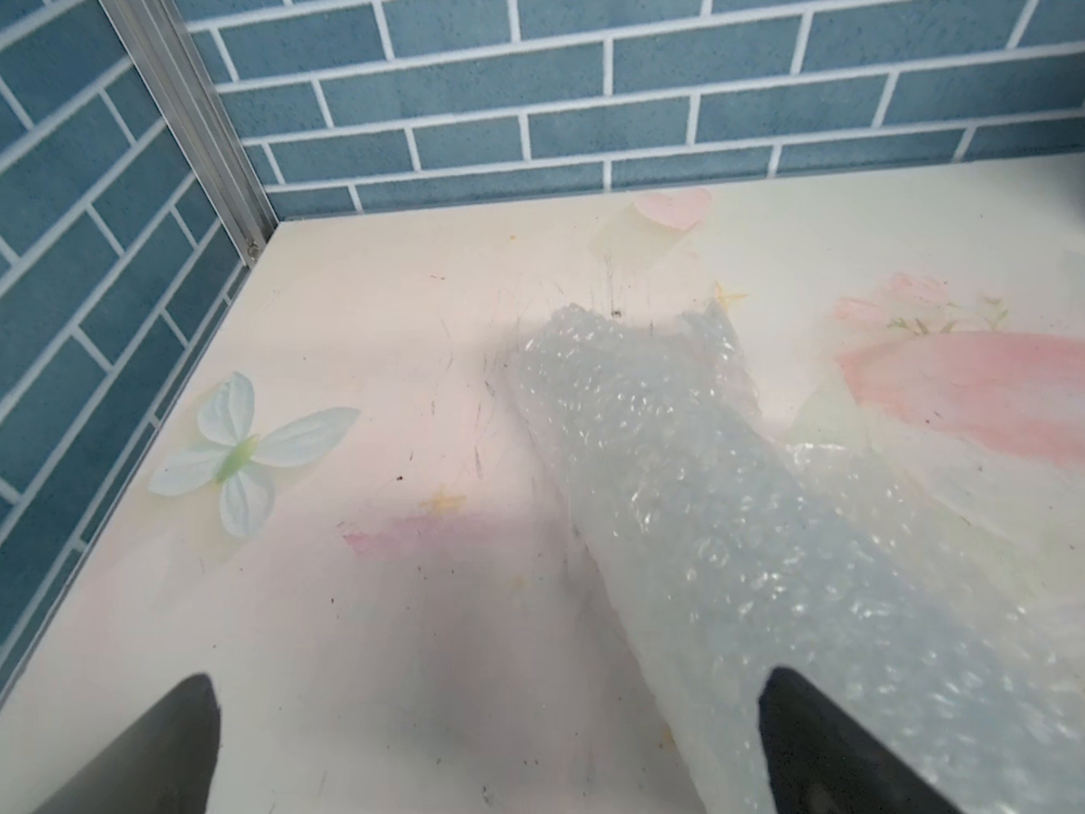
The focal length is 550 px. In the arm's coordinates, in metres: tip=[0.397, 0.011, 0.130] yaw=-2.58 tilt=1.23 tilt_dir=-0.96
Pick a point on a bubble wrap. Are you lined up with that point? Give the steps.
Bubble wrap: pixel (747, 579)
Spot straight below the gripper: (539, 795)
Offset right in the image ≈ 0.063 m
Offset up in the image ≈ 0.032 m
Image right, in the arm's axes = (cos(yaw), sin(yaw)) = (cos(-2.58), sin(-2.58)) = (-0.846, -0.533)
Image up, in the arm's axes = (-sin(yaw), cos(yaw)) = (0.533, -0.846)
Move = offset right × image right + offset up × image up = 0.063 × (-0.846, -0.533) + 0.032 × (0.533, -0.846) = (-0.036, -0.061) m
Target = tip + move = (0.397, 0.011) + (-0.036, -0.061) = (0.361, -0.050) m
Length of the move = √((-0.036)² + (-0.061)²) = 0.071 m
Lined up (within 0.02 m)? 0.071 ≥ 0.02, so no
